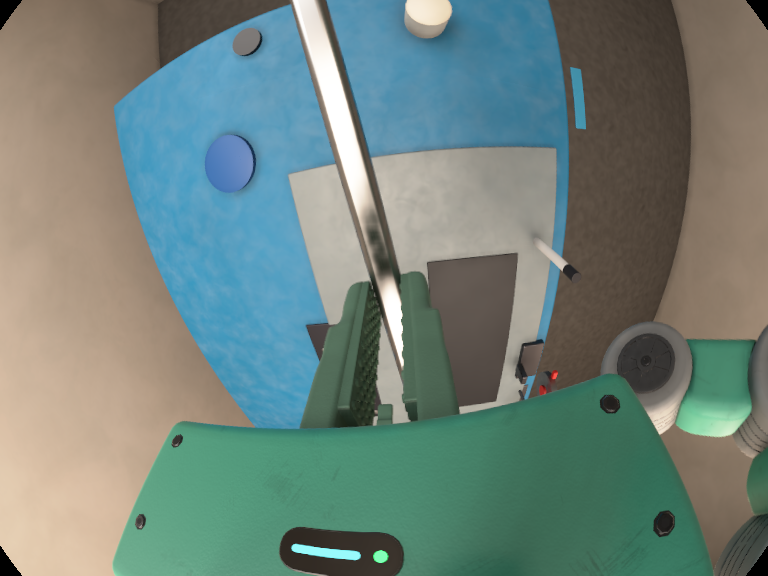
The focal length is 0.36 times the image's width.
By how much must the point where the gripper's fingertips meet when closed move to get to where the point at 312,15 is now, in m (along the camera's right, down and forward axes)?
(-0.031, -0.099, -0.079)

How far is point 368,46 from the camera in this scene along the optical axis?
32.6cm

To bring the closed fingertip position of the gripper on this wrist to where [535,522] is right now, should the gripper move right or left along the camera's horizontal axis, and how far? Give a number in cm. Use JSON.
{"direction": "right", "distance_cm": 1.7}

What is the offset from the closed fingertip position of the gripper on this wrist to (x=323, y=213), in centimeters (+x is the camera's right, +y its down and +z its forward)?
(-11.0, -12.7, 32.5)

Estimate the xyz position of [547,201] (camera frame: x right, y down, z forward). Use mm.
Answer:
(302, -160, 436)

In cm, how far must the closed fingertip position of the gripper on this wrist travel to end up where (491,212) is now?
38.5

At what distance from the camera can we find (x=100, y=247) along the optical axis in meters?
0.647

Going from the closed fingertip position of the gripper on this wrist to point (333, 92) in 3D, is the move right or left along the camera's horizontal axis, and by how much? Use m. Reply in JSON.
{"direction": "left", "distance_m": 0.022}

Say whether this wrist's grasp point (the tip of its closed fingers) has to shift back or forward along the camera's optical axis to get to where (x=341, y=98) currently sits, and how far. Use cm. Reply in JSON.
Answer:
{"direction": "back", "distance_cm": 6.0}

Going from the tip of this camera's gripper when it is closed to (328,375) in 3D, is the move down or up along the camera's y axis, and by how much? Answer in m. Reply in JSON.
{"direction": "down", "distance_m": 0.030}

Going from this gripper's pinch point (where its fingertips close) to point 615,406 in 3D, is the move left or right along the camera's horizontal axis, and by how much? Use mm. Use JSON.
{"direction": "right", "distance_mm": 36}

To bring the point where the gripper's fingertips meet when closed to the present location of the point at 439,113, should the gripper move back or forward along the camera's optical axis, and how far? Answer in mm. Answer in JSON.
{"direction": "forward", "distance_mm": 236}

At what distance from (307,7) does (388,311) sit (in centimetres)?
13.9

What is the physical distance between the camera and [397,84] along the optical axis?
360 mm

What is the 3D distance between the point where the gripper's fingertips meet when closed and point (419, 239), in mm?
358

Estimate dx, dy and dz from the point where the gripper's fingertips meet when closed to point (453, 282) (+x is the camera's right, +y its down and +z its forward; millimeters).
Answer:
(130, -7, 380)

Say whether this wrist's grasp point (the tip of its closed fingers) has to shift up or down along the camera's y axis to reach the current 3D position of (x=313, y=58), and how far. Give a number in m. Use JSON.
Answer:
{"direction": "up", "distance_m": 0.082}

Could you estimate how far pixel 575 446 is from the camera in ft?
0.103
